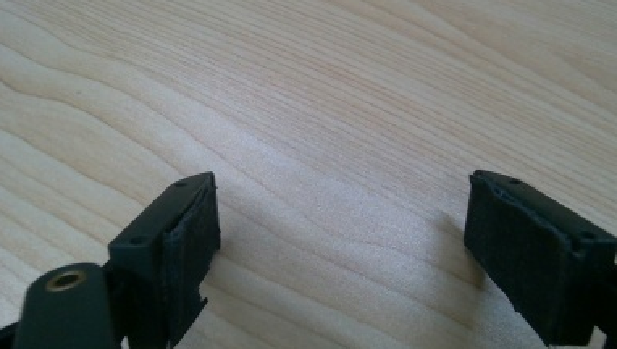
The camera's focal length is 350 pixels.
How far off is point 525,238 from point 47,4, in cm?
about 20.6 centimeters

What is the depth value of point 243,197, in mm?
about 112 millimeters

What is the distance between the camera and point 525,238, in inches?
about 2.7 inches

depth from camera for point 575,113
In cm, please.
about 12.7 centimeters

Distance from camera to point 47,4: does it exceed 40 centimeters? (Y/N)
N

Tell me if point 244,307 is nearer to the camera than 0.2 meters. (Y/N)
Y

